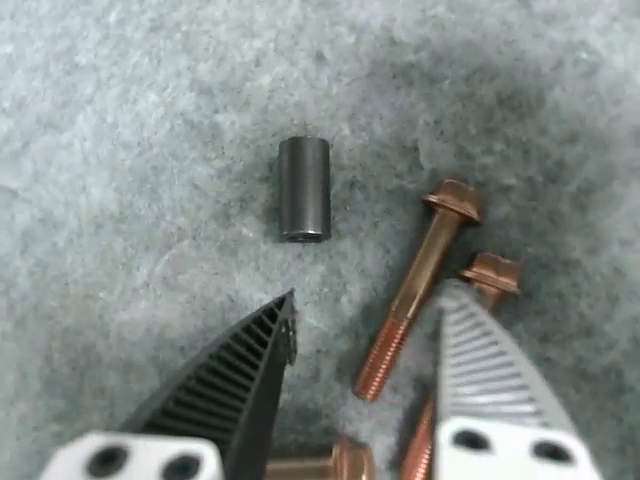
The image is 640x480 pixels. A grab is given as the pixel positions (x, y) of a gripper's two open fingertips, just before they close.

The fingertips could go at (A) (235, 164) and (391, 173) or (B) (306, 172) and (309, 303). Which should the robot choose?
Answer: A

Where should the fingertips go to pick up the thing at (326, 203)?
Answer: [[256, 197], [363, 190]]

